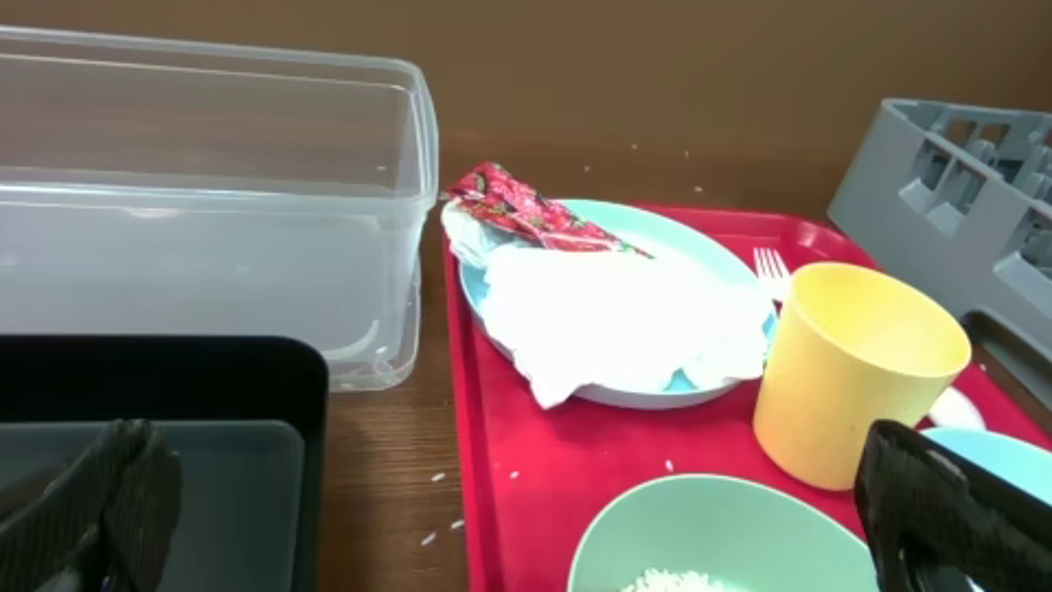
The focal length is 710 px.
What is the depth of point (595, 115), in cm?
65.3
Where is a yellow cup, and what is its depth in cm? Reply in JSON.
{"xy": [875, 380], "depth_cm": 28.0}
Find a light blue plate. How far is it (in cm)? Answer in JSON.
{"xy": [641, 226], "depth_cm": 48.2}
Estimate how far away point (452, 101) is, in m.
0.622
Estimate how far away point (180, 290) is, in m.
0.308
